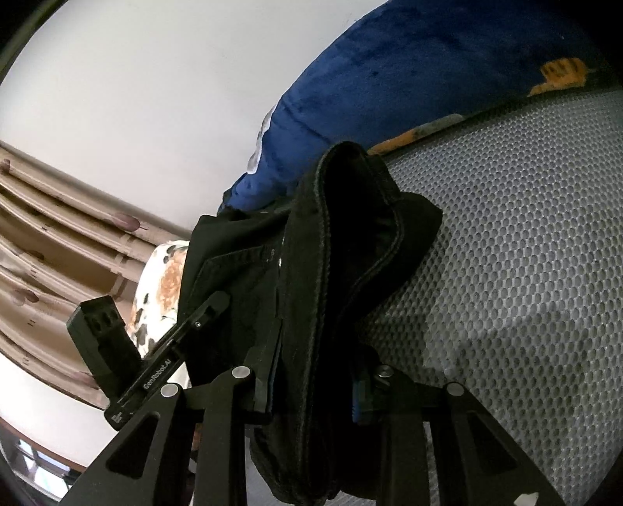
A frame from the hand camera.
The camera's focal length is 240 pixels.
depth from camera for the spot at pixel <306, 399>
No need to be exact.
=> About 0.07 meters
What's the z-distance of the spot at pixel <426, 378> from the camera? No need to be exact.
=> About 0.12 meters
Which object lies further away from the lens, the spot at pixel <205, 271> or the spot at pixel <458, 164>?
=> The spot at pixel <205, 271>
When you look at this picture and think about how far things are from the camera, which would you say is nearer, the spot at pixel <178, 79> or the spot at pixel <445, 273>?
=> The spot at pixel <445, 273>
